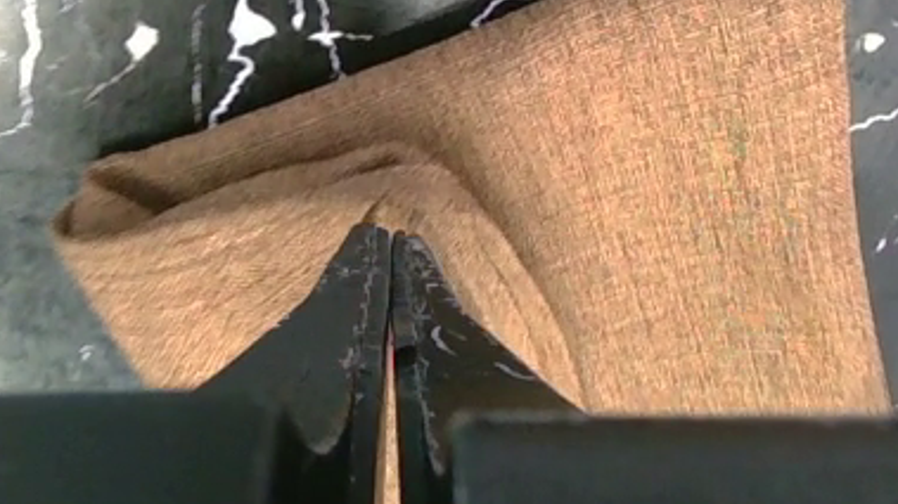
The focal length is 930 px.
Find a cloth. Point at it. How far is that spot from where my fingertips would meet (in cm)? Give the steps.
Where the fingertips would meet: at (396, 251), depth ≈ 14.9 cm
Cloth: at (619, 164), depth ≈ 19.5 cm
Ahead = object depth − fingertip depth = 19.5 − 14.9 = 4.6 cm
Right of the fingertips ≈ 4.6 cm
Down from the fingertips ≈ -1.2 cm
Straight-line distance = √(ahead² + right² + down²) = √(4.6² + 4.6² + (-1.2)²) = 6.6 cm
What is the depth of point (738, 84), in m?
0.185
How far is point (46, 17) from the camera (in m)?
0.174
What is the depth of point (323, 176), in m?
0.174
